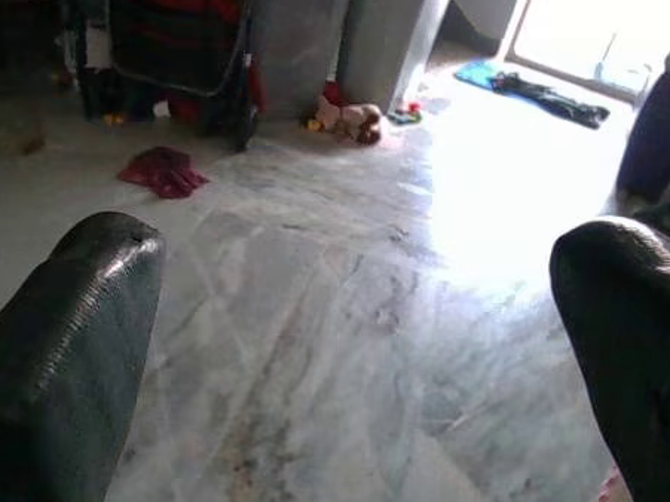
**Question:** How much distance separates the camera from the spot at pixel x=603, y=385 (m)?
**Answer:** Its depth is about 0.089 m.

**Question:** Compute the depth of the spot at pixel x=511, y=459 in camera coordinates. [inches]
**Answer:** 44.2 in or so.

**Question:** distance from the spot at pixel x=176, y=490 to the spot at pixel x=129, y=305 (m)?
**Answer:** The distance is about 0.962 m.

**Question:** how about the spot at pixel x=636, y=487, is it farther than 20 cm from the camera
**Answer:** no

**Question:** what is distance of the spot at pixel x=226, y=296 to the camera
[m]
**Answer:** Its depth is about 1.305 m.

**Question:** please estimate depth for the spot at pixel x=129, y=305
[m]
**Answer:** Estimated at 0.086 m.

